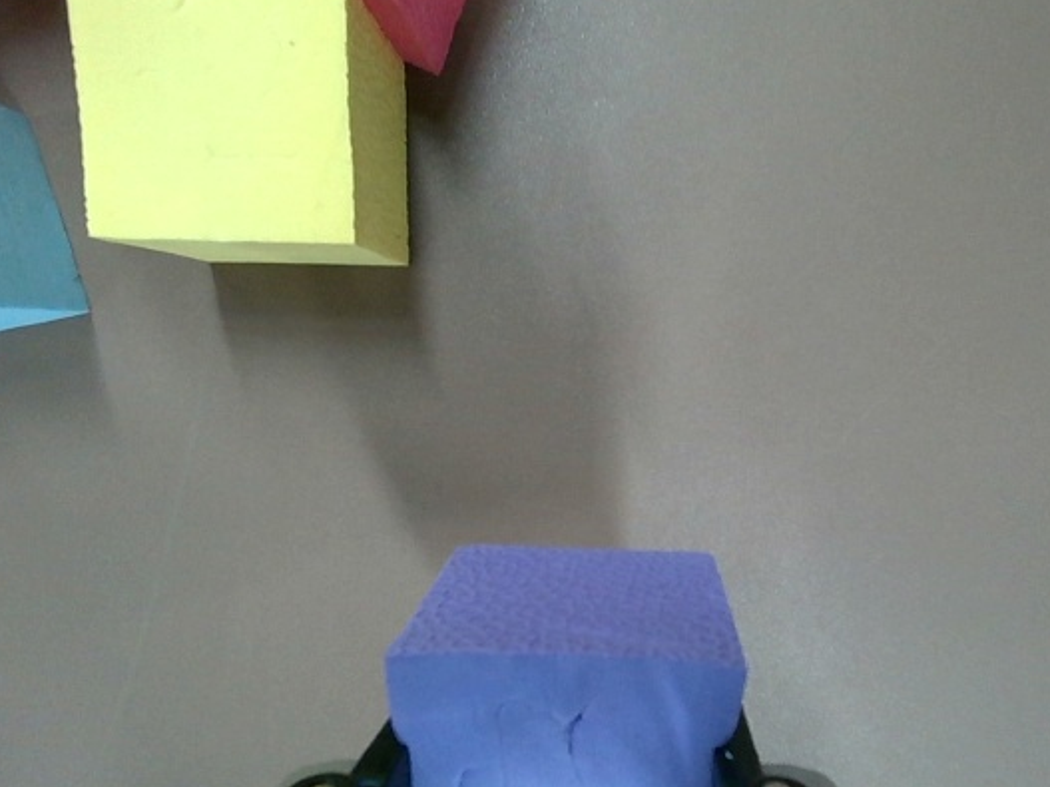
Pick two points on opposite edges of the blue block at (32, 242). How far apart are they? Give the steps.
Physical size ~ 5.9 cm
Endpoints: (32, 132), (32, 325)
Size in the image = 325 - 132 = 193 px
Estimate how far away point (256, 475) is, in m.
0.251
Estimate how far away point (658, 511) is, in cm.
25.9
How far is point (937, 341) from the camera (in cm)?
25.4
